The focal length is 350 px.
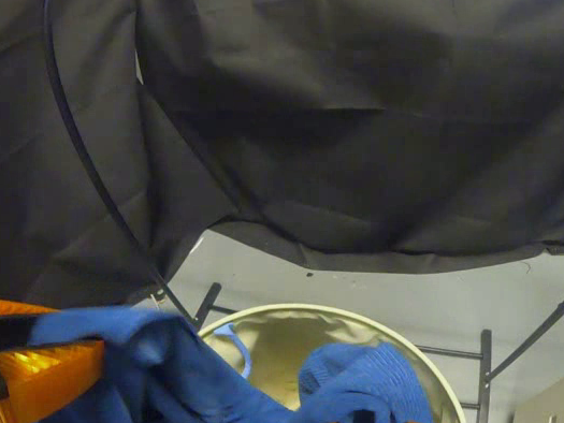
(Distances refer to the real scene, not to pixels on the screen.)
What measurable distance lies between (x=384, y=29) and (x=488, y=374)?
3.208ft

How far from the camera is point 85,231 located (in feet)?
2.605

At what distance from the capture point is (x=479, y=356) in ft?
2.340

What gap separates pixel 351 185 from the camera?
819 mm

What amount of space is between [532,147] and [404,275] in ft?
1.760

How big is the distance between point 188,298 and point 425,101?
2.760 ft

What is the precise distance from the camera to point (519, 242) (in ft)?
2.775

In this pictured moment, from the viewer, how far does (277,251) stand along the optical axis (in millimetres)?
956

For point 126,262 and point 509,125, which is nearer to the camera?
point 509,125

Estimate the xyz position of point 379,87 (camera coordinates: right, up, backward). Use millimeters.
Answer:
(189, 310, -681)

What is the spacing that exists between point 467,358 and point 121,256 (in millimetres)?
1003

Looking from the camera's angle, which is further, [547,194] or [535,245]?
[535,245]

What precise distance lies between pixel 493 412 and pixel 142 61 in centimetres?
144.5

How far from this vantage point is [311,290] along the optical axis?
0.915m

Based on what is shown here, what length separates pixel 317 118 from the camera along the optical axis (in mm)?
755

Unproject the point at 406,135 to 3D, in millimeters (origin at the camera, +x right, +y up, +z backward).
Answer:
(265, 200, -720)

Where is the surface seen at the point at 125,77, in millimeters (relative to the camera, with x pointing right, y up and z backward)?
(-457, 432, -821)

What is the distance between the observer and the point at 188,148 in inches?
36.31

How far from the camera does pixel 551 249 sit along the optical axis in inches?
34.77

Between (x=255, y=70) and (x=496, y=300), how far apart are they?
3.150ft

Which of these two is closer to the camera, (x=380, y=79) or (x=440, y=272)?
(x=380, y=79)
